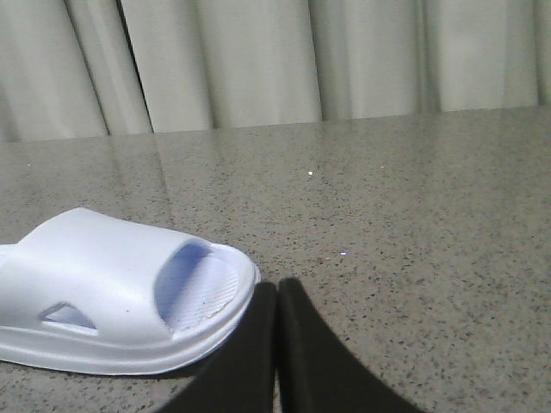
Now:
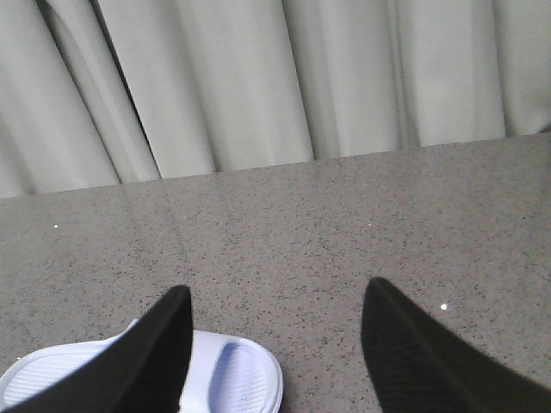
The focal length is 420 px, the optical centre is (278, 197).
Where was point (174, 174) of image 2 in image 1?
[168, 129]
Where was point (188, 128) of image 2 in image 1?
[188, 75]
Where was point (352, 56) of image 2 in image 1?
[373, 0]
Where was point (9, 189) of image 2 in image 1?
out of view
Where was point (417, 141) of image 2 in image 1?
[438, 107]
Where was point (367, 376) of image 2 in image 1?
[372, 295]
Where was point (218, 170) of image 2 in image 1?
[216, 127]
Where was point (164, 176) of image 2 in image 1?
[156, 131]
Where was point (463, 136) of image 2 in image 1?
[491, 102]
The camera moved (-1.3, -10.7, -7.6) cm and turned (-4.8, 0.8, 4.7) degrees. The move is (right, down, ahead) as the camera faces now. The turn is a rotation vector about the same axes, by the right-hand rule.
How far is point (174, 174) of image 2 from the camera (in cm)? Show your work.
Same point in image 1: (168, 129)
Lens distortion: small
Corrected for the turn = (168, 129) rotated by (4.8, -0.8, -4.7) degrees = (153, 102)
Parallax in y = 102 - 174 = -72 px
Pixels from centre = 102 - 197 = -95 px
Depth = (focal length × move down - pixels from centre × move ahead) / parallax = (420 × (-10.7) - (-95) × (-7.6)) / (-72) = (-4494 - 722) / (-72) = -5216 / (-72) = 72.4 cm
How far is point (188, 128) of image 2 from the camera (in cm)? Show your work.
Same point in image 1: (188, 75)
Lens distortion: small
Corrected for the turn = (188, 75) rotated by (4.8, -0.8, -4.7) degrees = (168, 44)
Parallax in y = 44 - 128 = -84 px
Pixels from centre = 44 - 197 = -153 px
Depth = (focal length × move down - pixels from centre × move ahead) / parallax = (420 × (-10.7) - (-153) × (-7.6)) / (-84) = (-4494 - 1162.8) / (-84) = -5656.8 / (-84) = 67.3 cm
